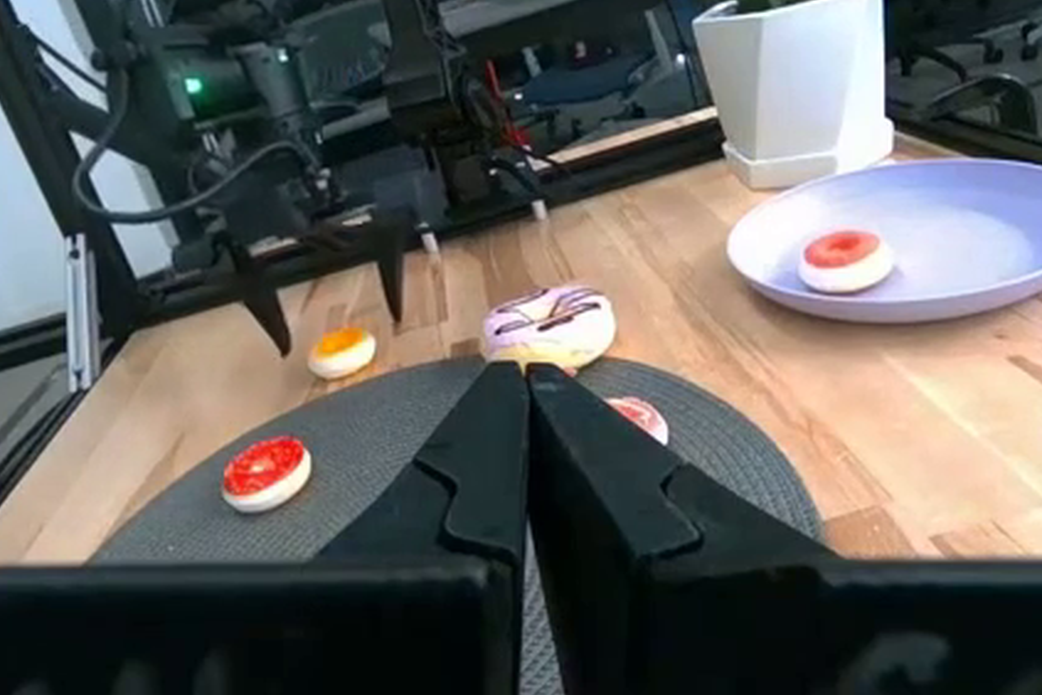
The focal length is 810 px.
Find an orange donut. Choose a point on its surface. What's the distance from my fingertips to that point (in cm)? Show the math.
Where the fingertips would meet: at (533, 394), depth ≈ 10.9 cm
Orange donut: at (343, 346), depth ≈ 56.7 cm
Forward = object depth - fingertip depth = 56.7 - 10.9 = 45.8 cm
Right of the fingertips ≈ -8.9 cm
Down from the fingertips ≈ 4.4 cm
Distance = √(forward² + right² + down²) = √(45.8² + (-8.9)² + 4.4²) = 46.9 cm
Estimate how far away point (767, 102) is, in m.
0.619
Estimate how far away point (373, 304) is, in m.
0.667
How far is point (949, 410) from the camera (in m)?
0.352
